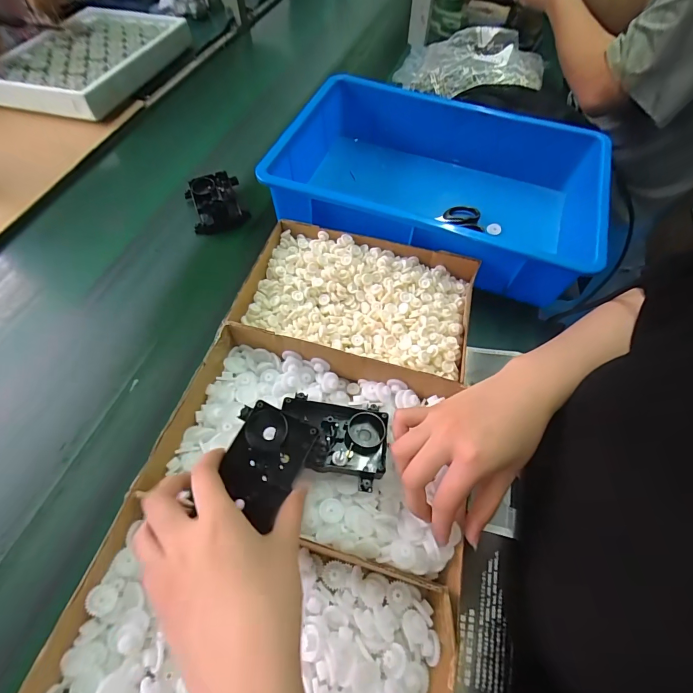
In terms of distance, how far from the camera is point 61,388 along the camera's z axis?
415 mm

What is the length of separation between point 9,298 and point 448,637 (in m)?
0.586

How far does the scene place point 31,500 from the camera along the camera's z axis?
1.136 ft

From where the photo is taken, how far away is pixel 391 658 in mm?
266

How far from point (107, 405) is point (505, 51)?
805 mm

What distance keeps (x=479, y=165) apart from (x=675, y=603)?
0.575 metres

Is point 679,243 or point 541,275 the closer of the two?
point 541,275

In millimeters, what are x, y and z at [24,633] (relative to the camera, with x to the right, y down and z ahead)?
(-269, 240, 311)

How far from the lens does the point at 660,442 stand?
0.366m

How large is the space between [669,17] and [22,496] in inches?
37.01

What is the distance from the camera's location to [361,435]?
0.359 m

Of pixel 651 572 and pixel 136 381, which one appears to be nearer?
pixel 651 572

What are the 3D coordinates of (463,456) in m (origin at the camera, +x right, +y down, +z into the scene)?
(0.083, 0.078, 0.263)

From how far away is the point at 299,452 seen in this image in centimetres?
30.3

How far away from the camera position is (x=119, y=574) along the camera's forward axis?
285 mm

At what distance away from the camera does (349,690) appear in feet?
0.837

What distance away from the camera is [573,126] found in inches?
19.75

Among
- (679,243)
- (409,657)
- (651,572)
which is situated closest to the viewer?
(409,657)

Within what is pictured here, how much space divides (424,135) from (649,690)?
2.177 feet

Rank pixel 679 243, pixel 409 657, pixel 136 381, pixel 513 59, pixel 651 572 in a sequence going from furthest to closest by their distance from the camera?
pixel 679 243, pixel 513 59, pixel 136 381, pixel 651 572, pixel 409 657

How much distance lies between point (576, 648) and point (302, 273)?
44.2cm

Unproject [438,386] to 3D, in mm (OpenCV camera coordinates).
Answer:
(91, 39, 364)

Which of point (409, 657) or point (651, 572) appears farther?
point (651, 572)
